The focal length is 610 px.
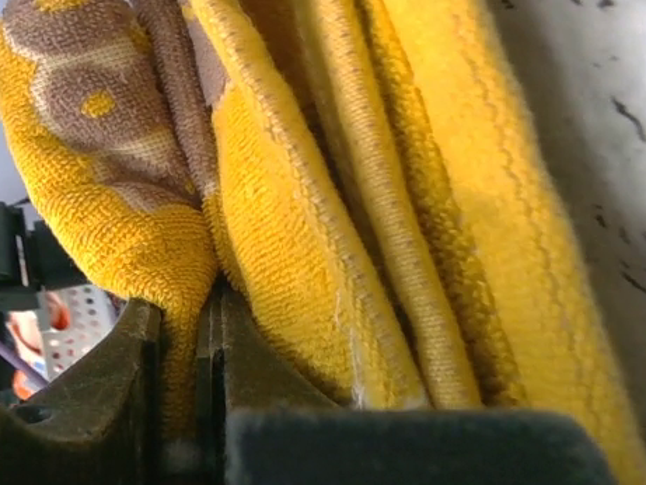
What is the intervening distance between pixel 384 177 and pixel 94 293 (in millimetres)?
640

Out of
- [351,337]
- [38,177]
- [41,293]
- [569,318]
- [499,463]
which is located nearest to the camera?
[499,463]

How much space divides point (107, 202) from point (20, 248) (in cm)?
39.5

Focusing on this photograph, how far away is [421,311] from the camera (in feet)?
0.258

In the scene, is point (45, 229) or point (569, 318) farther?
point (45, 229)

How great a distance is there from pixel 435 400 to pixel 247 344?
3.4 cm

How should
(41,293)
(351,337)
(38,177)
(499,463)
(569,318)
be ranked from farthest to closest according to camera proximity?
(41,293)
(38,177)
(351,337)
(569,318)
(499,463)

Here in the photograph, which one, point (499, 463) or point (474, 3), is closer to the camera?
point (499, 463)

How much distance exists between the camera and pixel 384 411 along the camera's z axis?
3.6 centimetres

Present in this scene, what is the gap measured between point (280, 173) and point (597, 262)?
0.047m

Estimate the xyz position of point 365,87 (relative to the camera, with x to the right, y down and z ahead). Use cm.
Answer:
(0.5, -2.0, 8.1)

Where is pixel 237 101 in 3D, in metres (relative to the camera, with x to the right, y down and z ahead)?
(-0.017, -0.027, 0.116)

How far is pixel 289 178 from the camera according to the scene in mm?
92

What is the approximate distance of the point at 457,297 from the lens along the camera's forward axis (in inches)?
3.05

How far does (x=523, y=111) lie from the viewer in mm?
66

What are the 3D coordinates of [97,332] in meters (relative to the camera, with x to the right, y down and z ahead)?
(-0.251, 0.101, 0.650)

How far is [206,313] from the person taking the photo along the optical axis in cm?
11.7

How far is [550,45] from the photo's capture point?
0.216 ft

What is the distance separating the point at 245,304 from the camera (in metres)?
0.121

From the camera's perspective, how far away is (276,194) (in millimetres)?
103

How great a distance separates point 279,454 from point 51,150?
11.5 cm

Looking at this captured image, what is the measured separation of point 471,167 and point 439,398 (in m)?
0.028

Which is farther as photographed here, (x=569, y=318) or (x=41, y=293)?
(x=41, y=293)
